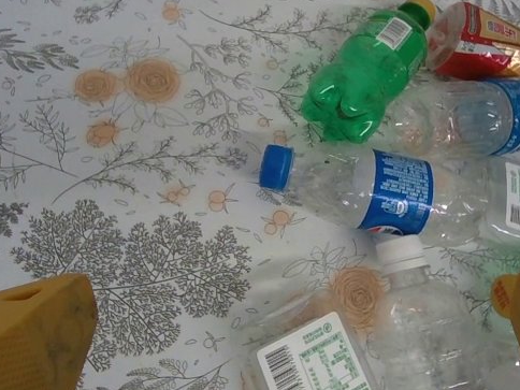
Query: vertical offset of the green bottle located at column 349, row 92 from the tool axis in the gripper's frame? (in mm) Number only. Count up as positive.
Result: -29
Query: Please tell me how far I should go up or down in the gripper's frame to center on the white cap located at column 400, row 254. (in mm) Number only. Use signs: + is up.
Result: -114
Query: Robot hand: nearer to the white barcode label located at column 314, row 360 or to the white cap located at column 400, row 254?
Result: white barcode label
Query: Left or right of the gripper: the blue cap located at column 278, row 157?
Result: left
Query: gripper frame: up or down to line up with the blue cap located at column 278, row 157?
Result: down
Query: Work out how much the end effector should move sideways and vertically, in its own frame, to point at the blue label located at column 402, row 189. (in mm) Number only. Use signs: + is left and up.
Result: [-67, -79]
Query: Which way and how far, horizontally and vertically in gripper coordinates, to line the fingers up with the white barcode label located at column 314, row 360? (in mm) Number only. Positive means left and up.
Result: [-8, -143]
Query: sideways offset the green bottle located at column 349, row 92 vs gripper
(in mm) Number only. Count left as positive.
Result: -35
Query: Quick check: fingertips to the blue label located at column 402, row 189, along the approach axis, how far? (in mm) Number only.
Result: 167
